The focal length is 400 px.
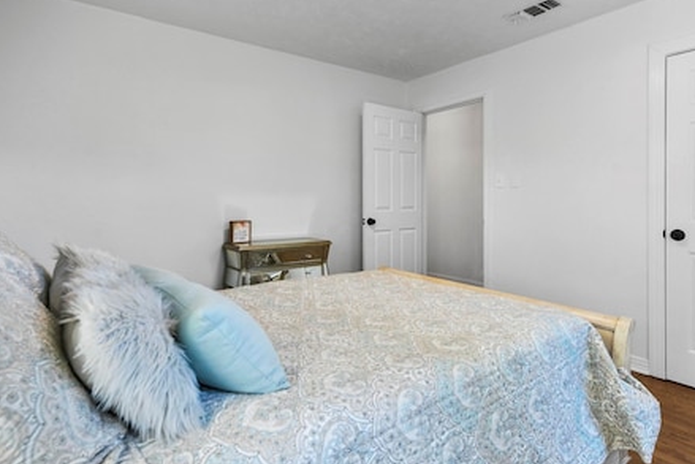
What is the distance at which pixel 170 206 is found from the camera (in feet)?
10.3

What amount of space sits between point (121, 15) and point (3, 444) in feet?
10.3

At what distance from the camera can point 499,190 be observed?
142 inches

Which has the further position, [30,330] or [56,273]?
[56,273]

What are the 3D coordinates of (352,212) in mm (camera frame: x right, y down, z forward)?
(51, -216, 4172)

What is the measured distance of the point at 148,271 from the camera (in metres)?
1.20

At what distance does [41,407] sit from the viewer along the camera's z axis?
641mm

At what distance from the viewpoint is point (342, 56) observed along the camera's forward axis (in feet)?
12.0

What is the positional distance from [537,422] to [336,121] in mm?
3267

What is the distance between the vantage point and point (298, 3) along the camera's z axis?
2.63 m

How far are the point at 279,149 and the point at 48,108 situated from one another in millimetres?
1713

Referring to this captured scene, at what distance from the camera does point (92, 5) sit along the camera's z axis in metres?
2.69

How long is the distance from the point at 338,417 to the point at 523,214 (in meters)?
2.98

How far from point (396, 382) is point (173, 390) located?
54 cm

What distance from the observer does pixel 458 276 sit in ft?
18.0

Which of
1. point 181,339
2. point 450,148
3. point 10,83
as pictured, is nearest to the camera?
point 181,339

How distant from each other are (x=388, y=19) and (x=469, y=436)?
2.75 metres

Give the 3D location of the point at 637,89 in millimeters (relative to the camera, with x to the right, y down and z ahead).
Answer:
(1995, -989, 2678)

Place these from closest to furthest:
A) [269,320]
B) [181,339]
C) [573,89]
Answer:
[181,339]
[269,320]
[573,89]

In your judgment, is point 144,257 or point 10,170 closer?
point 10,170

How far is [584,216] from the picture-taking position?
3.03 meters

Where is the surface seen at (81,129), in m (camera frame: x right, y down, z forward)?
(-1.87, -0.73, 2.76)

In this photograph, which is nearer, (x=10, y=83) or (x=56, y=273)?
(x=56, y=273)
